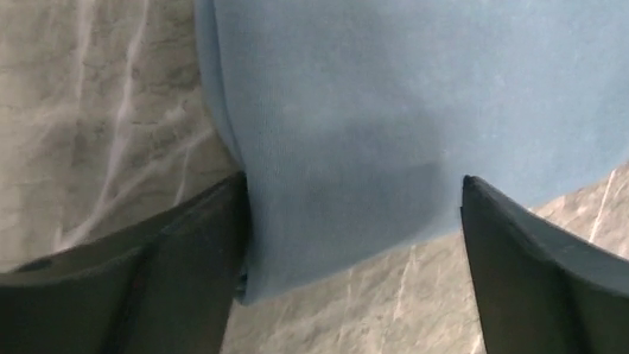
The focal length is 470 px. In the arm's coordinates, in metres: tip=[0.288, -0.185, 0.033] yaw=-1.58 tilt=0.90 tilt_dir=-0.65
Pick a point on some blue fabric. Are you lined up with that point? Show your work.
Blue fabric: at (426, 13)
Where the gripper would land if lowered vertically: (344, 179)
Error right in the picture ≈ 0.036 m
Error up in the picture ≈ 0.054 m
Picture right, in the arm's axes = (cos(yaw), sin(yaw)) = (cos(-1.58), sin(-1.58)) = (-0.009, -1.000)
Picture up, in the arm's axes = (-sin(yaw), cos(yaw)) = (1.000, -0.009)
Move = error right · picture right + error up · picture up = 0.036 · (-0.009, -1.000) + 0.054 · (1.000, -0.009) = (0.054, -0.036) m
Target = tip + move = (0.288, -0.185) + (0.054, -0.036) = (0.342, -0.221) m
Length of the move = √(0.054² + (-0.036)²) = 0.065 m
Lined up (within 0.02 m)? 0.065 ≥ 0.02, so no
